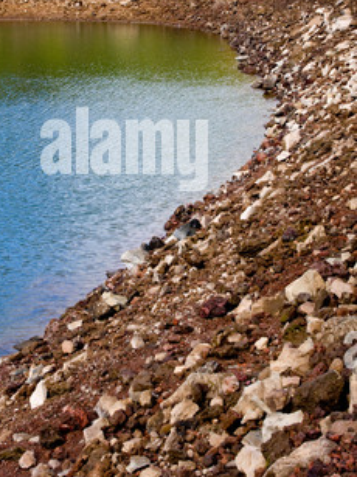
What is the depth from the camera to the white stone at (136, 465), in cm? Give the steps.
Edge pixels: (125, 469), (149, 460)
Real span across the line of sight ≈ 32.6 cm
Span in the image = sqrt((149 - 125)^2 + (469 - 460)^2) = 26 px
Focal length ≈ 690 px
Depth = focal length * real span / span in the image = 690 * 32.6 / 26 = 865.2 cm
